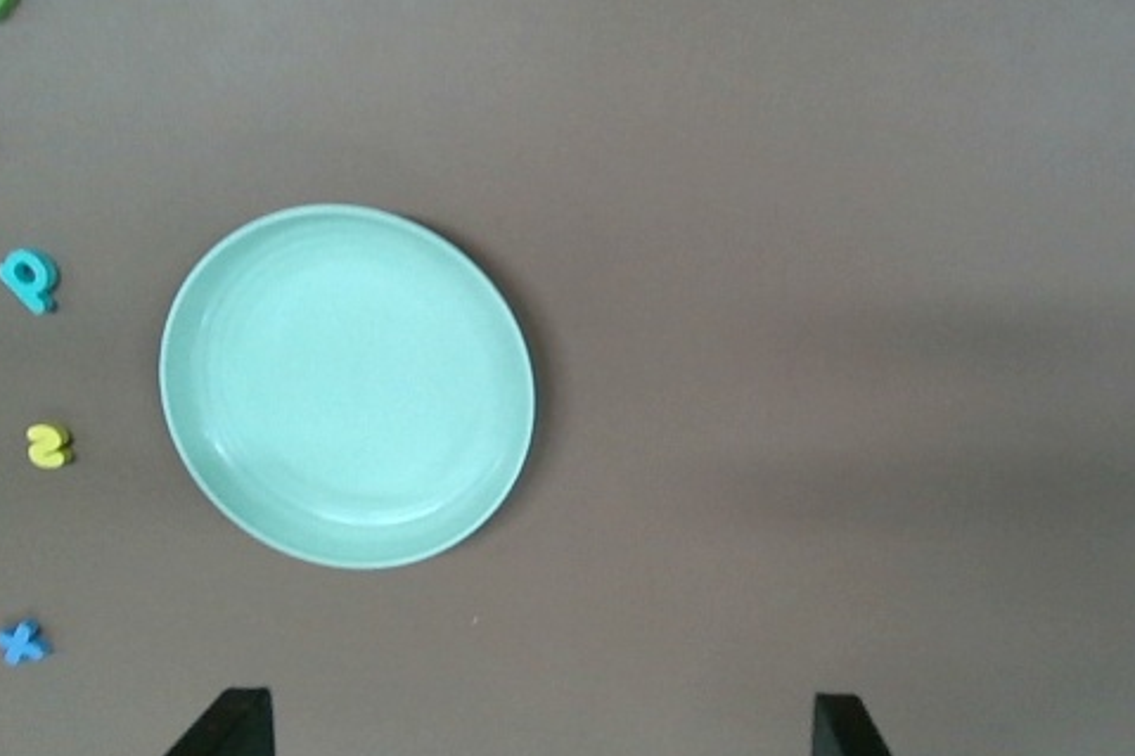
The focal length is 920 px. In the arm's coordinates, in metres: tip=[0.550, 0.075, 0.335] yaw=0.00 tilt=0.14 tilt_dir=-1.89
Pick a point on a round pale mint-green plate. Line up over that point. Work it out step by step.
Round pale mint-green plate: at (347, 375)
Where the gripper would land: (614, 333)
Gap right in the picture ~ -0.146 m
Gap up in the picture ~ -0.022 m
Picture right, in the arm's axes = (cos(yaw), sin(yaw)) = (cos(0.00), sin(0.00)) = (1.000, 0.000)
Picture up, in the arm's axes = (-sin(yaw), cos(yaw)) = (0.000, 1.000)
Move = gap right * picture right + gap up * picture up = -0.146 * (1.000, 0.000) + (-0.022) * (0.000, 1.000) = (-0.146, -0.022) m
New position = tip + move = (0.550, 0.075) + (-0.146, -0.022) = (0.404, 0.053) m
Distance to move = sqrt((-0.146)**2 + (-0.022)**2) = 0.148 m
Lined up before the move (within 0.02 m)? 0.148 >= 0.02, so no
